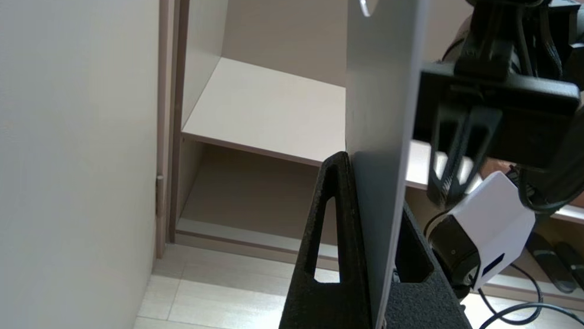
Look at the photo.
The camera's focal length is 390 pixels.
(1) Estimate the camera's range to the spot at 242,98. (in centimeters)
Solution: The depth is 114.2 centimeters.
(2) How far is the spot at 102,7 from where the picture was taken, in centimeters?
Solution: Roughly 51.5 centimeters from the viewpoint.
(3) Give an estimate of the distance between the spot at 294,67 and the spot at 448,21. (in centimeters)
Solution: It comes to 51.6 centimeters.
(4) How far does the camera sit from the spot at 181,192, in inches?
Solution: Around 43.0 inches.
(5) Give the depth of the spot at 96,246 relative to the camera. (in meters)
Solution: The camera is 0.621 meters from the spot at 96,246.
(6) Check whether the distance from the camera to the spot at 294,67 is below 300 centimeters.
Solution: yes
